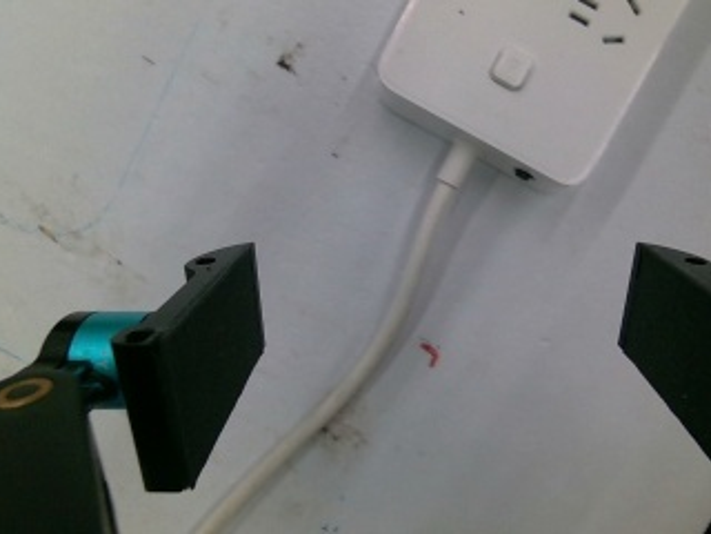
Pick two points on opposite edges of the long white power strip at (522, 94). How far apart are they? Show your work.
True span ≈ 8.7 cm
Opposite edges: (387, 94), (634, 94)
Span in the image = 634 - 387 = 247 px
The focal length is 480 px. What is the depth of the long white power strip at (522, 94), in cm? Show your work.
Distance = focal length * true span / span in the image = 480 * 8.7 / 247 = 16.9 cm
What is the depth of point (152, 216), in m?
0.205
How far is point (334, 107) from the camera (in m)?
0.200
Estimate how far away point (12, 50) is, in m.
0.201
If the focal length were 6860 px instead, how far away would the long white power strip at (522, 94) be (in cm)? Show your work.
Distance = focal length * true span / span in the image = 6860 * 8.7 / 247 = 241.6 cm
